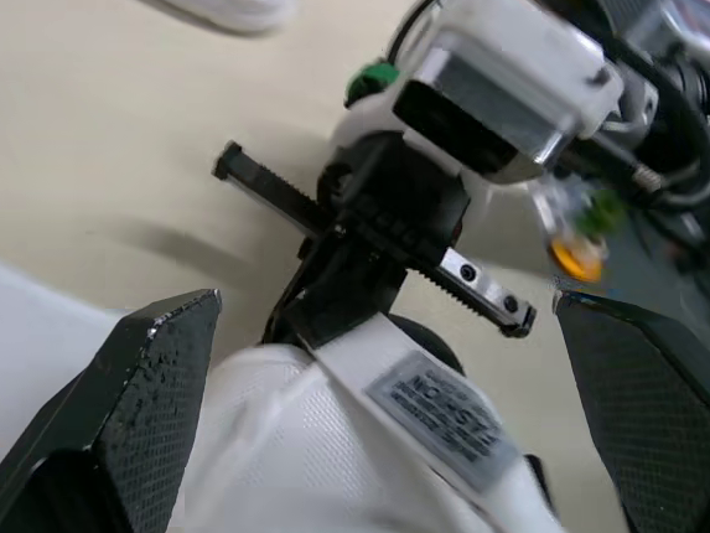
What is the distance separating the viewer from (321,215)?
18.4 centimetres

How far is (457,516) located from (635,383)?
0.05 meters

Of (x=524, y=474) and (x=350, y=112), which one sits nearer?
(x=524, y=474)

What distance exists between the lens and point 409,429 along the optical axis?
111 mm

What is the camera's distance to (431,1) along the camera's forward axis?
19.6 centimetres

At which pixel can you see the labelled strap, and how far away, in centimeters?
[430, 407], 11.6 centimeters

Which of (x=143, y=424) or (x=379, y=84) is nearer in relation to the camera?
(x=143, y=424)

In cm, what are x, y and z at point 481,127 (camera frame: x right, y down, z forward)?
(3.0, -3.4, 11.8)

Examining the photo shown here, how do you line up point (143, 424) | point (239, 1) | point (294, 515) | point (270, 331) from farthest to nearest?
point (239, 1) > point (270, 331) > point (294, 515) > point (143, 424)

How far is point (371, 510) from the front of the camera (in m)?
0.11

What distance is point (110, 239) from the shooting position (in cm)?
17.7

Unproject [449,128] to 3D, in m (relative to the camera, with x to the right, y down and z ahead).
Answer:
(0.025, -0.036, 0.129)

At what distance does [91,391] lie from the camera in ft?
0.20

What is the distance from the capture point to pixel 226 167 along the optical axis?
0.582 ft

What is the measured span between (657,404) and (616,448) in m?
0.01

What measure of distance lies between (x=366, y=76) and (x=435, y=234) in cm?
7.5

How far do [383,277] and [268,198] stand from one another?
5.3cm

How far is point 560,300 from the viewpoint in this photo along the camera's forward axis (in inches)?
4.08
